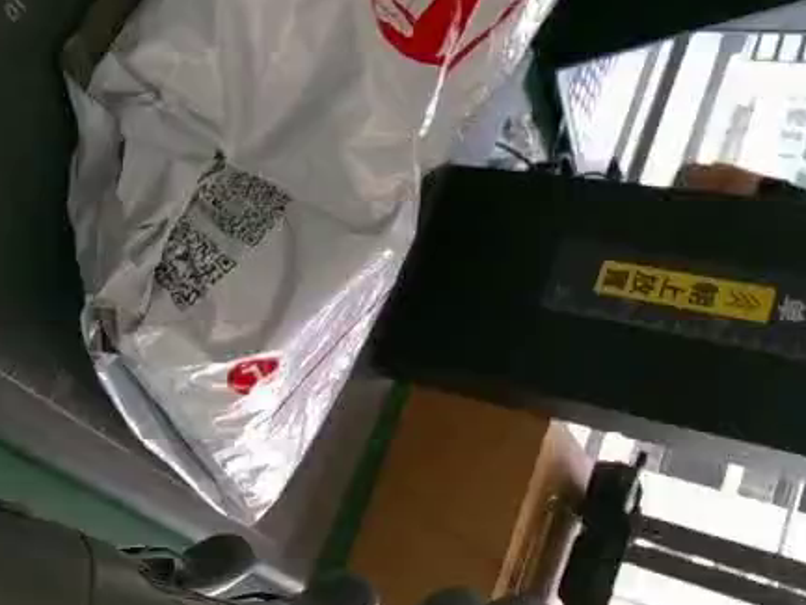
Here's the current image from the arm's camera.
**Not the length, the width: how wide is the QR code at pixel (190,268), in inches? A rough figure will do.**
~1 inch

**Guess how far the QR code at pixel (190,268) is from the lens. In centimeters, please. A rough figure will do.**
~27 centimeters

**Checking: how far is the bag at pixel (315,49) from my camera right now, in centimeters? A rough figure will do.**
~28 centimeters

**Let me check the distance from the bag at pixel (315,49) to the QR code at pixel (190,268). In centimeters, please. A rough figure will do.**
~9 centimeters

